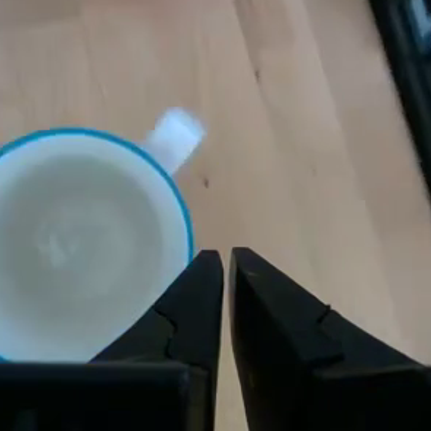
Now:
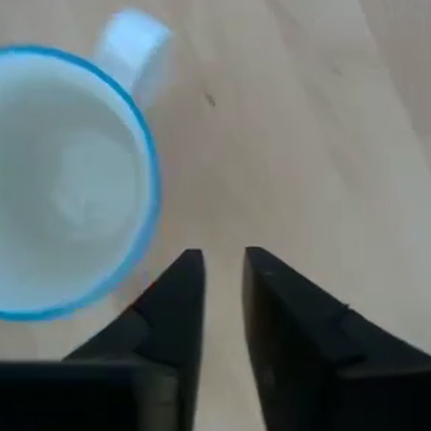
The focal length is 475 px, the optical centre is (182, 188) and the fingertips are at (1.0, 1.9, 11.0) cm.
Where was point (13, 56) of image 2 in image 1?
[70, 136]
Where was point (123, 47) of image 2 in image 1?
[168, 135]
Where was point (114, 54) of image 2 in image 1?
[159, 140]
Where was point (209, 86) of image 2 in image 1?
[207, 173]
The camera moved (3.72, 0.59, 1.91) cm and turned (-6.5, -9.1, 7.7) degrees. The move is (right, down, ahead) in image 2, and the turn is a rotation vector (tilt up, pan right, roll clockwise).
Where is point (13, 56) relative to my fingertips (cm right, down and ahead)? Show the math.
Same point in image 1: (70, 136)
Lens distortion: small
With the camera's turn undone = (70, 136) rotated by (6.5, 9.1, -7.7) degrees = (137, 93)
Disparity in x = 137 - 13 = 124 px
Pixels from centre = 137 - 182 = -45 px
Depth = (focal length * move right - pixels from centre * move ahead) / disparity = (475 * 3.72 - (-45) * 1.91) / 124 = (1767 - (-85.95)) / 124 = 1852.95 / 124 = 14.9 cm
Right of the camera = (x - centre x) * depth / focal length = (13 - 182) * 14.9 / 475 = -5.3 cm
Down from the camera = (y - centre y) * depth / focal length = (56 - 188) * 14.9 / 475 = -4.1 cm
Offset = (right, down, depth) - fingertips = (-5.3, -4.1, 14.9) - (1.0, 1.9, 11.0) = (-6.3, -6.0, 3.9) cm
Is that point where the fingertips would close? no
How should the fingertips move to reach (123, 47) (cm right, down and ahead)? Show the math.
Same point in image 1: (168, 135)
Lens distortion: small
With the camera's turn undone = (168, 135) rotated by (6.5, 9.1, -7.7) degrees = (233, 76)
Disparity in x = 233 - 123 = 110 px
Pixels from centre = 233 - 182 = 51 px
Depth = (focal length * move right - pixels from centre * move ahead) / disparity = (475 * 3.72 - 51 * 1.91) / 110 = (1767 - 97.41) / 110 = 1669.59 / 110 = 15.2 cm
Right of the camera = (x - centre x) * depth / focal length = (123 - 182) * 15.2 / 475 = -1.9 cm
Down from the camera = (y - centre y) * depth / focal length = (47 - 188) * 15.2 / 475 = -4.5 cm
Offset = (right, down, depth) - fingertips = (-1.9, -4.5, 15.2) - (1.0, 1.9, 11.0) = (-2.9, -6.4, 4.2) cm
Is that point where the fingertips would close? no
